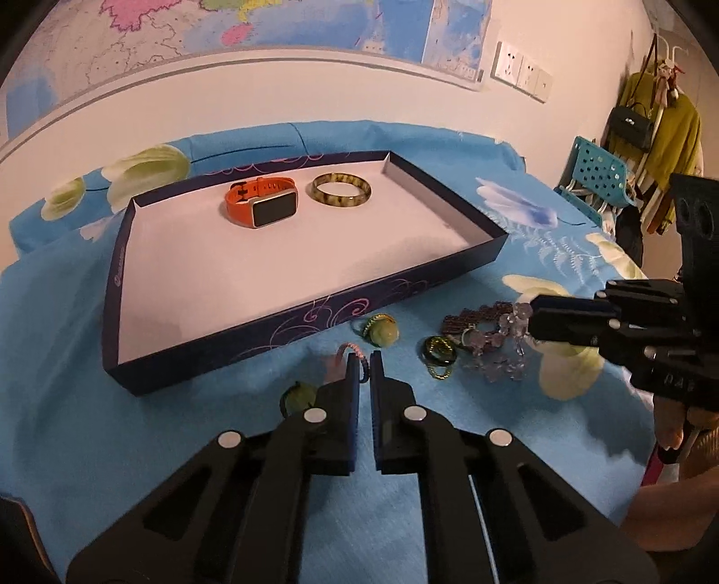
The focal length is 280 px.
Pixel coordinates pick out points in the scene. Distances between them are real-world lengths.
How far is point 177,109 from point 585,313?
16.78 inches

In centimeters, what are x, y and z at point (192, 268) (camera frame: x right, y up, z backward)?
(-12.3, 1.5, -17.3)

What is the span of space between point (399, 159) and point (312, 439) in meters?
0.313

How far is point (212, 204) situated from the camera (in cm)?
22.8

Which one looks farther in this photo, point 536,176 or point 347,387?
point 536,176

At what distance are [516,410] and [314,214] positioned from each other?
22.2 centimetres

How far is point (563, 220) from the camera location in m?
0.351

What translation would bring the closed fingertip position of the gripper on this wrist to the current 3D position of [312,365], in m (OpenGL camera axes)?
(-0.027, -0.006, -0.014)

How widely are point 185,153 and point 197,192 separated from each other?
9.7 centimetres

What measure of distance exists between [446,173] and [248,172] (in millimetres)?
271

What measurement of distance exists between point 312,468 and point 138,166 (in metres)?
0.363

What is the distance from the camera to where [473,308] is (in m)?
0.192

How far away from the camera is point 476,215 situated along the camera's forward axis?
9.48 inches

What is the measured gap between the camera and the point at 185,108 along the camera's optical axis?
0.231 m

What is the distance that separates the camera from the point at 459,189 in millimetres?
331

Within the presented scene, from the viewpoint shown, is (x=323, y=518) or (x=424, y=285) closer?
(x=323, y=518)

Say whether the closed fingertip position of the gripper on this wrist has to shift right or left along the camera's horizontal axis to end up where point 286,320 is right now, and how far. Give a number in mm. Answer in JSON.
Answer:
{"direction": "left", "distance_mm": 37}

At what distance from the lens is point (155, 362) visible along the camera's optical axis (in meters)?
0.100

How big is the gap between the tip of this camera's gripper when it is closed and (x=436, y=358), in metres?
0.049

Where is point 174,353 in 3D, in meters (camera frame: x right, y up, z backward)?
(-0.086, -0.030, -0.104)

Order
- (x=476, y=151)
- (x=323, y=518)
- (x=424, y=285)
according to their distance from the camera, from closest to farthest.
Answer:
(x=323, y=518) < (x=424, y=285) < (x=476, y=151)

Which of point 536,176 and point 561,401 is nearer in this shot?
point 561,401

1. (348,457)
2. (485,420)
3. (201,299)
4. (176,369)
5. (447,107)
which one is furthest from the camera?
(447,107)

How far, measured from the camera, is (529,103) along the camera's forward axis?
1.518 ft

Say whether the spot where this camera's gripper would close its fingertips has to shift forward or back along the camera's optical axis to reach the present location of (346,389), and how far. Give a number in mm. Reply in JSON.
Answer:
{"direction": "back", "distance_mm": 36}

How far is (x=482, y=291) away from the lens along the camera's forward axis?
0.206 meters

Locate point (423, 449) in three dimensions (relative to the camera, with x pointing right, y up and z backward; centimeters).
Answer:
(1.7, -4.4, -6.6)
